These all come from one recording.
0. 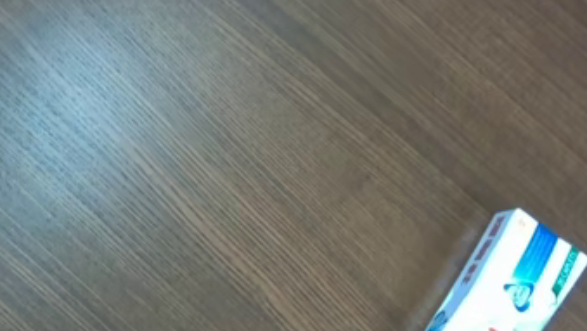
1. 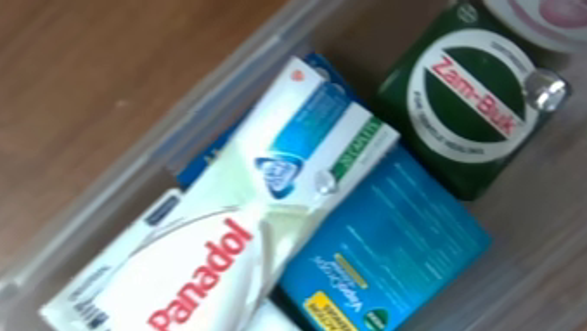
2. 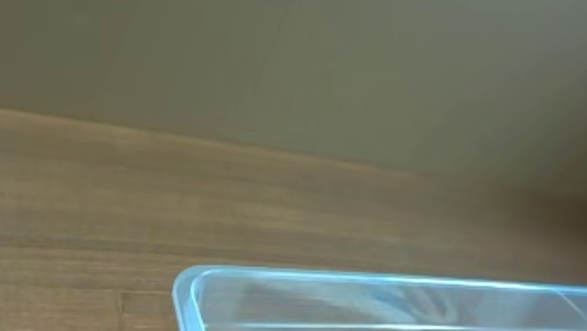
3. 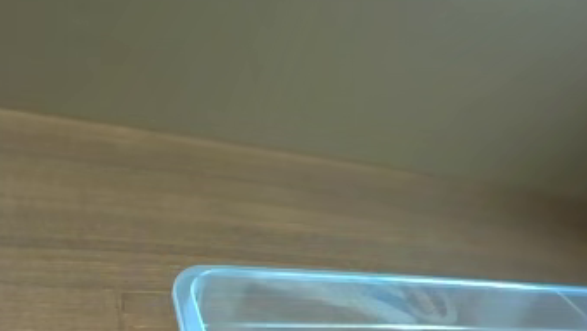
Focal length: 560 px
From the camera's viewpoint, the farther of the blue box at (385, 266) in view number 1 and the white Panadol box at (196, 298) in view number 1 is the blue box.
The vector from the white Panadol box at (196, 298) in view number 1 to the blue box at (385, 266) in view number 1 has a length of 85mm.
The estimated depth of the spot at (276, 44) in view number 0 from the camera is 355mm.
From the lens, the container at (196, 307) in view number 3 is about 233mm away.
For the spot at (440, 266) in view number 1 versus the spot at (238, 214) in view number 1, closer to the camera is the spot at (238, 214) in view number 1.
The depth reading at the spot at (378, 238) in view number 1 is 237mm.
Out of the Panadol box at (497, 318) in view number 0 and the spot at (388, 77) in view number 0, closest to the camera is the Panadol box at (497, 318) in view number 0.
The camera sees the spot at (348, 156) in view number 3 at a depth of 715mm.
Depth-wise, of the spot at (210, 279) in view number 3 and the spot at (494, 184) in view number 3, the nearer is the spot at (210, 279) in view number 3.
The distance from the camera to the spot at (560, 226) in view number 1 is 283mm.
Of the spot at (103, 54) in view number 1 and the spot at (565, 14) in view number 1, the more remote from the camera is the spot at (103, 54) in view number 1.
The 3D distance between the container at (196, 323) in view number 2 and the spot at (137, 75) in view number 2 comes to 408mm.
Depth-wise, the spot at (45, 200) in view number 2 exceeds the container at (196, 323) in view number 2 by 206mm.
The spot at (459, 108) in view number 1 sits 242mm from the camera.
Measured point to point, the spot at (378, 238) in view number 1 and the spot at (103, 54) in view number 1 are 156mm apart.
